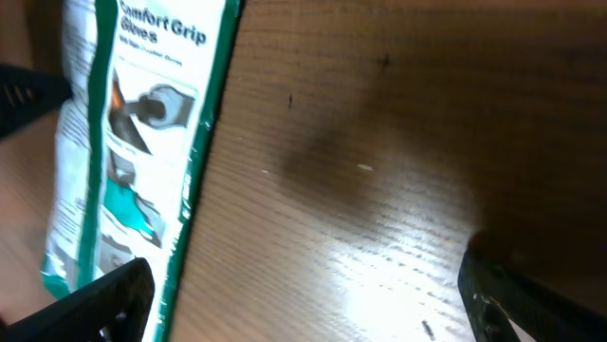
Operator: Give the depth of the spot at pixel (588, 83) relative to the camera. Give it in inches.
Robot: 3.0 inches.
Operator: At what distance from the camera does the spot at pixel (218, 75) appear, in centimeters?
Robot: 13.5 centimeters.
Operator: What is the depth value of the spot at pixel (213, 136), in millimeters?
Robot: 144 millimeters.
